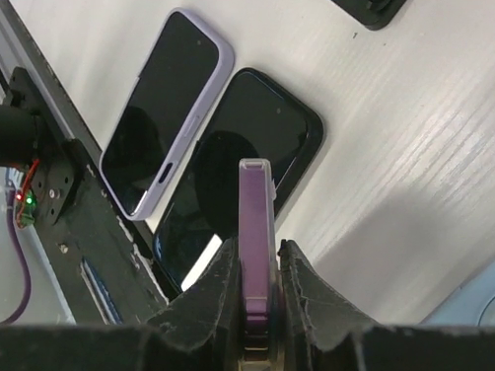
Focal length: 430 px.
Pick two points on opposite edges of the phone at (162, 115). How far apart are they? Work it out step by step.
Real span ≈ 15.2 cm
Opposite edges: (118, 205), (208, 26)
Span in pixels = √((208 - 118)² + (205 - 26)²) = 200 px
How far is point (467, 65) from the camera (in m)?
0.19
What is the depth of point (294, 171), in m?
0.23
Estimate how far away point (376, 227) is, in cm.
21.1
